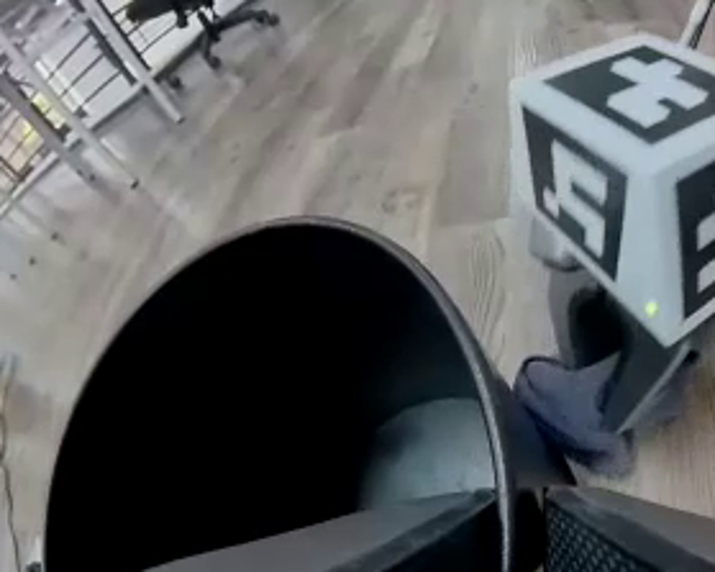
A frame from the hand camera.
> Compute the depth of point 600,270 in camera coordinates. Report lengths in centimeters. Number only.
12
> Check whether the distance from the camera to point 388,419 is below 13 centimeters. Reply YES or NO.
NO
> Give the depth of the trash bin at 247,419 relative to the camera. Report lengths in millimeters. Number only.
211
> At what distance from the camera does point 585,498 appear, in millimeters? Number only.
78
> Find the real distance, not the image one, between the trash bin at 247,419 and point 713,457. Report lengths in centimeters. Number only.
33
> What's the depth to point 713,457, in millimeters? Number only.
191
